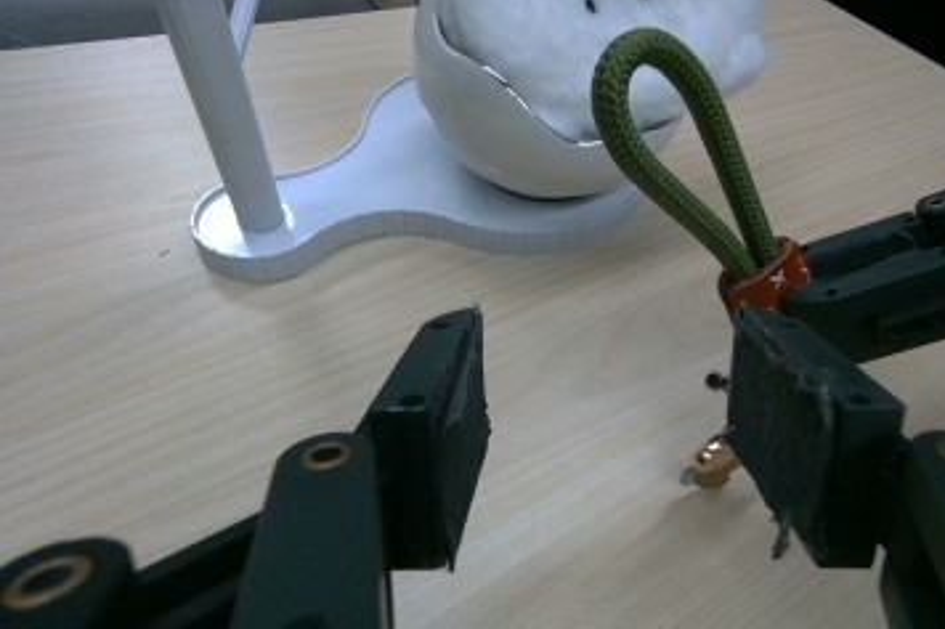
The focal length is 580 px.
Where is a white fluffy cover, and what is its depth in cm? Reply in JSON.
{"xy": [537, 35], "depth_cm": 23.0}
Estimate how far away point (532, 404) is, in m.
0.236
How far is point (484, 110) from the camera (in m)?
0.235
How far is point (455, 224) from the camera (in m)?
0.279
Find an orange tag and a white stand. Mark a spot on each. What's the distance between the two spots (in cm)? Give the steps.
Orange tag: pixel (760, 290), depth: about 14.0 cm
White stand: pixel (391, 187), depth: about 28.6 cm
Gap in the image plane: about 14.4 cm
Depth gap = 28.6 - 14.0 = 14.6 cm
Total distance = sqrt(gap in the image plane^2 + depth gap^2) = sqrt(14.4^2 + 14.6^2) = 20.5 cm
